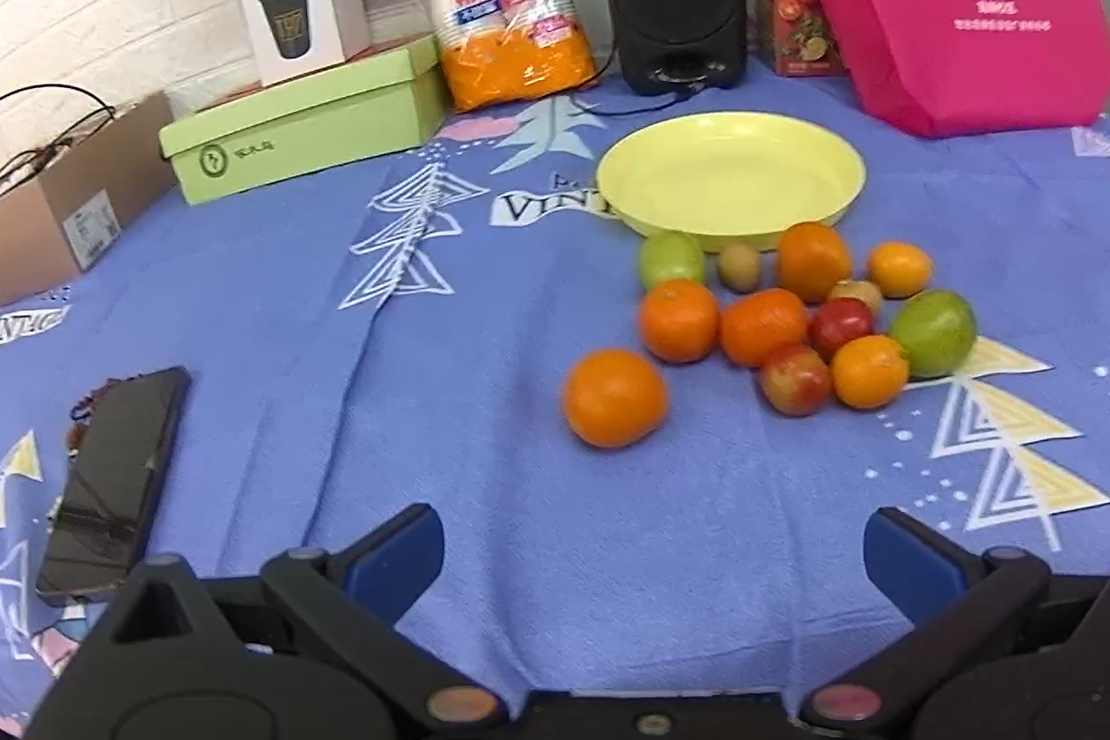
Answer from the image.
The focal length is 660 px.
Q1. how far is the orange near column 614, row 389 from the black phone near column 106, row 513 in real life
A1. Estimated: 28cm.

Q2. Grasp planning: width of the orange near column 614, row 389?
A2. About 4cm, judging by the image.

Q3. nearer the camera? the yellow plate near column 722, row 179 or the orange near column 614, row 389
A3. That's the orange.

